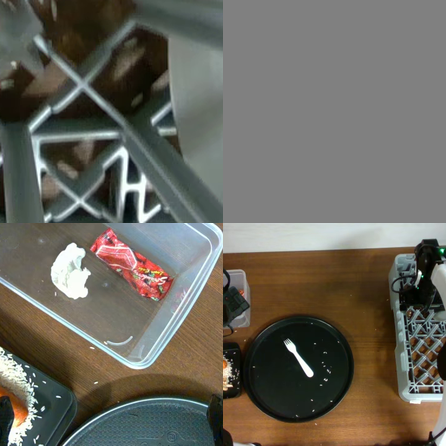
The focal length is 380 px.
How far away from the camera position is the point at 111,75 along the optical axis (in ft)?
0.572

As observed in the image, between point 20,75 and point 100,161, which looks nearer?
point 20,75

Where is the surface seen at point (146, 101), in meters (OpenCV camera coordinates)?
(0.015, -0.004, 0.183)

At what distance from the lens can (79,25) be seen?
16.3cm

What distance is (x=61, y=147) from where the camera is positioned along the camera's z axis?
178 millimetres

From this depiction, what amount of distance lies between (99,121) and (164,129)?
2.9 cm

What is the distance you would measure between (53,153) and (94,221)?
4.4cm

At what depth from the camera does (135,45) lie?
6.81 inches

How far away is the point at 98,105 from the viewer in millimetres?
176

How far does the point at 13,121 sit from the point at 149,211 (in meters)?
0.082

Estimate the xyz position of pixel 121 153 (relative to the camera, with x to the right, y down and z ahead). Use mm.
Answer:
(4, 20, 181)

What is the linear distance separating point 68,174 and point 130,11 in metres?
0.078

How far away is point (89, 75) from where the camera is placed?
16.9cm

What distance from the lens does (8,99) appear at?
0.164 m

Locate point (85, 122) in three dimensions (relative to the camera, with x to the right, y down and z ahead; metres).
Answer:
(-0.012, 0.005, 0.176)

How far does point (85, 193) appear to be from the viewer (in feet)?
0.591

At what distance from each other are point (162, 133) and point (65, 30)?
0.206ft

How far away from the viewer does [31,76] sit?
6.42 inches

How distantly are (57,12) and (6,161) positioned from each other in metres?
0.065
